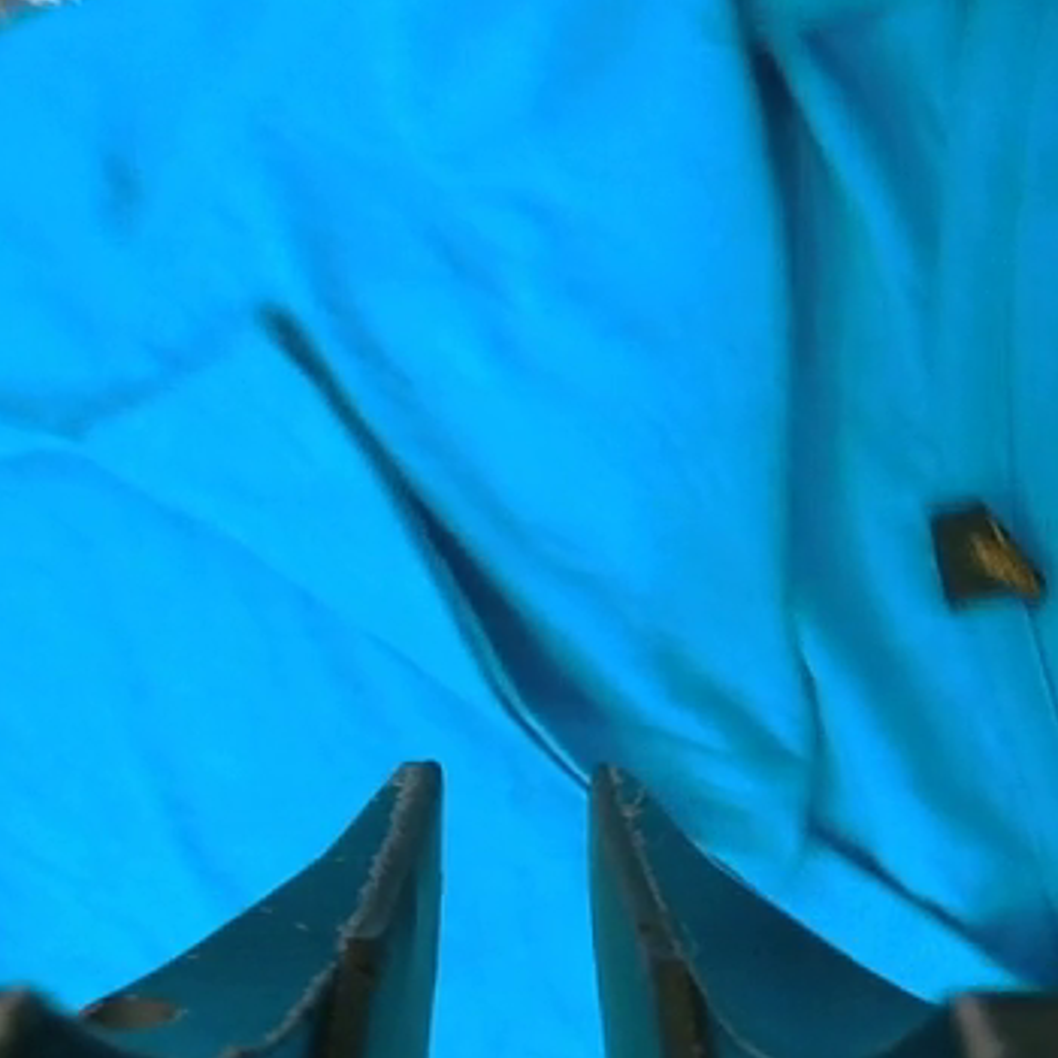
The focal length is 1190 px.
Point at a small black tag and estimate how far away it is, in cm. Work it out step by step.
Location: (980, 560)
Endpoints: (977, 507), (995, 595)
Span in the image = sqrt((995 - 977)**2 + (595 - 507)**2) = 90 px
Actual span ~ 1.4 cm
Distance from the camera = focal length * actual span / span in the image = 1190 * 1.4 / 90 = 18.5 cm
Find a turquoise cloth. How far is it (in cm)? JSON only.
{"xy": [448, 334], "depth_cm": 22.8}
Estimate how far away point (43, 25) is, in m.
0.283
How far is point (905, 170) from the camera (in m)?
0.181
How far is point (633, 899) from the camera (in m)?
0.102
